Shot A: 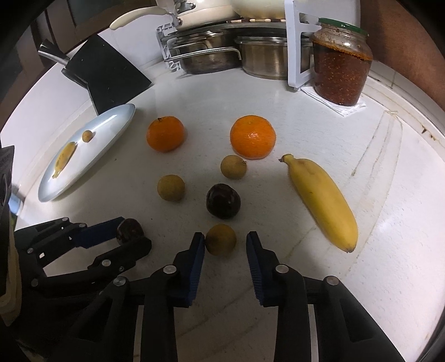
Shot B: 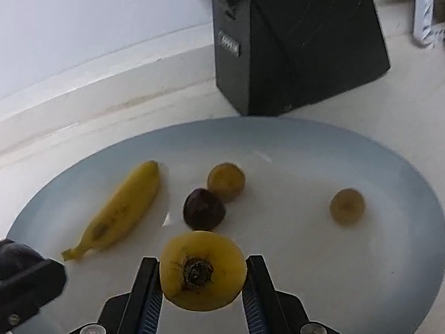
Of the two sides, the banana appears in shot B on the left.
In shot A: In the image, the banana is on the right.
